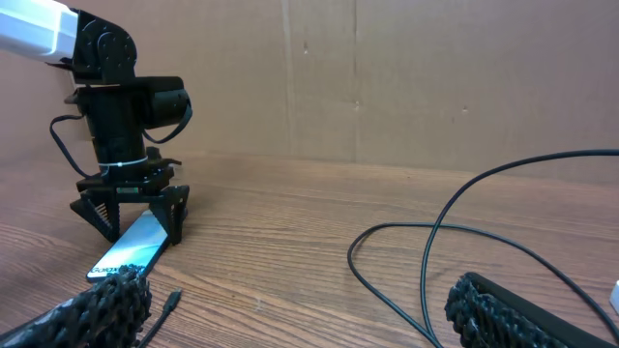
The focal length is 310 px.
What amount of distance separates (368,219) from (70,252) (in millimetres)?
428

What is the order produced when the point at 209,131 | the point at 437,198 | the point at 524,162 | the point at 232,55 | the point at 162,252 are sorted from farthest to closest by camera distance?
the point at 209,131
the point at 232,55
the point at 524,162
the point at 437,198
the point at 162,252

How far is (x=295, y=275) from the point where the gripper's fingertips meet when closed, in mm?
282

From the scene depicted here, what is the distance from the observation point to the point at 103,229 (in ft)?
1.385

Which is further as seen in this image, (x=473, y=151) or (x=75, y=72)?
(x=473, y=151)

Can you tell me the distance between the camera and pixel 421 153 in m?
0.594

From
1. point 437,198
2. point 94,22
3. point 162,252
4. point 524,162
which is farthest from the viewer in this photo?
point 524,162

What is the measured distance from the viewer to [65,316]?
64 mm

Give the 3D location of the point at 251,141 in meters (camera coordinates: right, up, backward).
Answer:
(-0.127, 0.071, -0.731)

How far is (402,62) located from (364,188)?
232 mm

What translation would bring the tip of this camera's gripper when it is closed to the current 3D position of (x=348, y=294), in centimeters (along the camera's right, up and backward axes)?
(4.4, -9.4, -23.5)

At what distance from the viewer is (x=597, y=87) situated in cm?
46.2

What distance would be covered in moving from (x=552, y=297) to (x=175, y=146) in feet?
2.661

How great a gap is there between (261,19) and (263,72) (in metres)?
0.099

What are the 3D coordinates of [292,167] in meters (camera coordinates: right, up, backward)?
(-0.029, 0.009, -0.652)

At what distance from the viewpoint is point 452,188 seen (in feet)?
1.701

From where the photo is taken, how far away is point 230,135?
748mm

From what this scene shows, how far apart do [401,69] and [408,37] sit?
52 millimetres

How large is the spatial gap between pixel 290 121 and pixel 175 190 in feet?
1.080

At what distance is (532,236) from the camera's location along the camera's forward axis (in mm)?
392

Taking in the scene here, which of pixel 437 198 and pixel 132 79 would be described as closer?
pixel 132 79

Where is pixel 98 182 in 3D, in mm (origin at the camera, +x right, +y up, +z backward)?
(-262, -12, -391)

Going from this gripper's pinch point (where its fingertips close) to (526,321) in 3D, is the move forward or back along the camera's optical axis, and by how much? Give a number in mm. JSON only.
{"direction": "back", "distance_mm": 27}

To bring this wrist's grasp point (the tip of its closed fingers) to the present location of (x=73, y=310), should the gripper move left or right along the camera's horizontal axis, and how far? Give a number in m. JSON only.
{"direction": "left", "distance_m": 0.050}

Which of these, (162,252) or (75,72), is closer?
(75,72)

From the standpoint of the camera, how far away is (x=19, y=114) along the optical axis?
2.927ft

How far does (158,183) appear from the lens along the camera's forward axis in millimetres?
395
